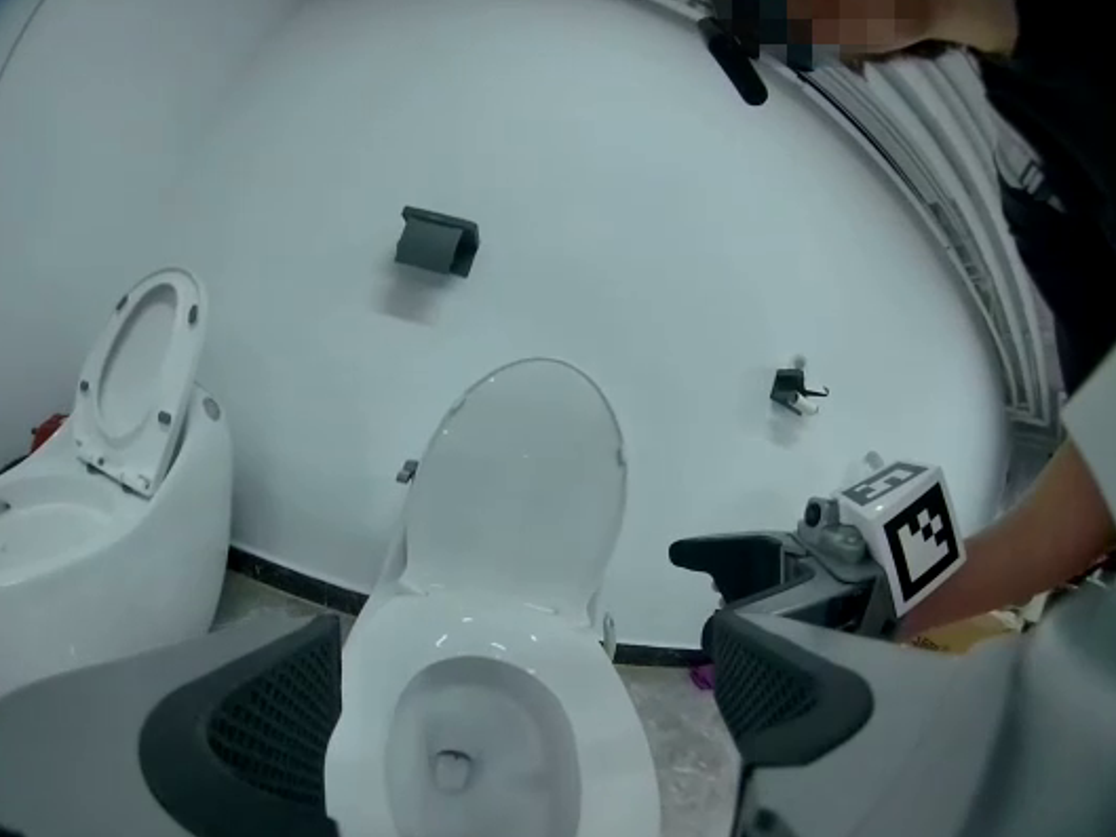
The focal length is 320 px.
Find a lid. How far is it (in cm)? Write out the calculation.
Location: (517, 496)
Endpoints: (419, 462), (625, 498)
Size in the image = sqrt((625 - 419)^2 + (498 - 462)^2) = 209 px
Real size: about 34.6 cm
Depth = focal length * real size / size in the image = 320 * 34.6 / 209 = 53.0 cm
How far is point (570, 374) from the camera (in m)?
0.535
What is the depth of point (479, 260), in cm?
71.1
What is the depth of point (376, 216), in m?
0.657
